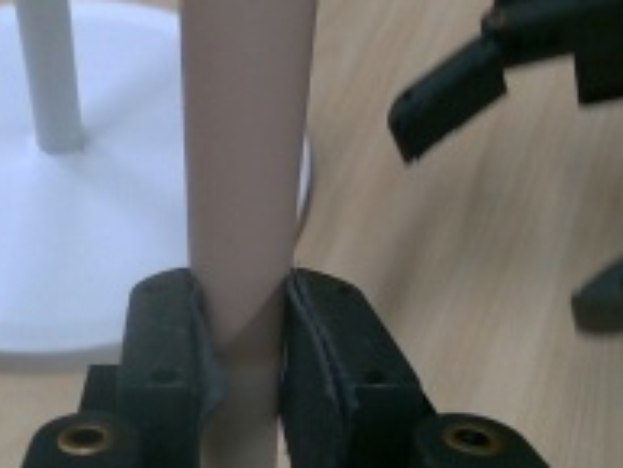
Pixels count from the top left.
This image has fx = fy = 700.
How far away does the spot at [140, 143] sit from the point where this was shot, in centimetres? Its depth is about 28 cm.
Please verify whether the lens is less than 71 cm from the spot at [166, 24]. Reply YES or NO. YES
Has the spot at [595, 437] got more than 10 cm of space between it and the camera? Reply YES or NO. YES
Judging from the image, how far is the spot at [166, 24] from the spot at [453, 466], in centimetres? Close to 30 cm.
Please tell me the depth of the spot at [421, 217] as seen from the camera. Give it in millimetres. About 296 mm from the camera.
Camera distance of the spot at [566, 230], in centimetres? The spot at [566, 230] sits about 31 cm away.
